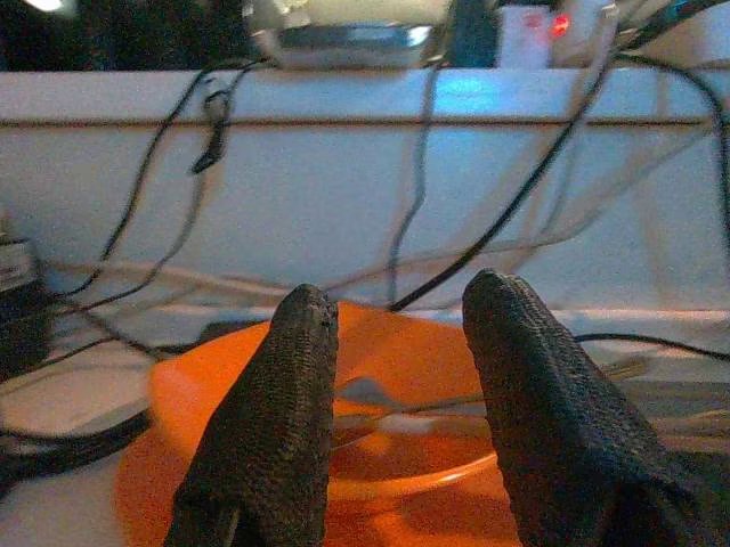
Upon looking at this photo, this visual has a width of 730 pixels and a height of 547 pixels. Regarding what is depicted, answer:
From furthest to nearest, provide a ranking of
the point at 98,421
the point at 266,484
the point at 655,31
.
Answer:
the point at 655,31 > the point at 98,421 > the point at 266,484

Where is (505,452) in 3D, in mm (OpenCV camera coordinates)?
(23, 29, 76)

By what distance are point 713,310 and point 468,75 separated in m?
0.30

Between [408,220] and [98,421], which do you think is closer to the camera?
[98,421]

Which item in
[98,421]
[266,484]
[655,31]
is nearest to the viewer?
[266,484]

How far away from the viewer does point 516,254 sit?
0.39 metres

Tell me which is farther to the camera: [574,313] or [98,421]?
[574,313]

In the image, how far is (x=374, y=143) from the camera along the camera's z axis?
0.37 meters

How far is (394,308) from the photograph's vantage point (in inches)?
14.23

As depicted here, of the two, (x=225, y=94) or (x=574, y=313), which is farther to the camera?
(x=574, y=313)

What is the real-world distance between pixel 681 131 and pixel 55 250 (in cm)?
52.9

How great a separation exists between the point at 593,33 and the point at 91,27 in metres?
0.43

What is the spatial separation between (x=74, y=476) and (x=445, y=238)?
293 millimetres

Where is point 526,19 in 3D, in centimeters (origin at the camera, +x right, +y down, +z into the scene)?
(13.8, -22.7, 39.8)

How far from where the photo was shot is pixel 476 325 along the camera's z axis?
0.10 m

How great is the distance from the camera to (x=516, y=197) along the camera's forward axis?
315 mm

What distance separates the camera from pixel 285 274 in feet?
1.31

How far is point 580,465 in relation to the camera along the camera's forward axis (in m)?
0.06

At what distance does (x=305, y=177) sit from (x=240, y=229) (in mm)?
71

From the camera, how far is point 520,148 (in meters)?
0.36

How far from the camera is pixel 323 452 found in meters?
0.07

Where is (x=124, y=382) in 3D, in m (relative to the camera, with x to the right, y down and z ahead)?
(-0.186, 0.079, 0.354)

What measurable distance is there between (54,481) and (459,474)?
22.1 cm
